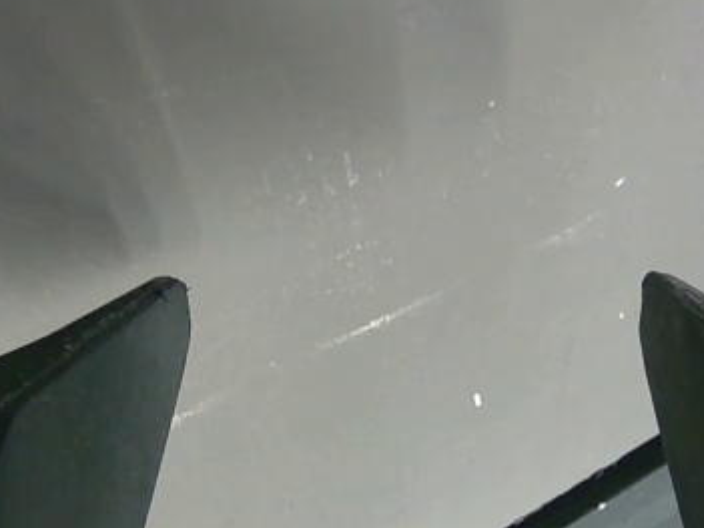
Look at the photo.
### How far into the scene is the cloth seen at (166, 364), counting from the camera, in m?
I can't see the cloth here.

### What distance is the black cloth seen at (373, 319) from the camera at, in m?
This photo doesn't show any black cloth.

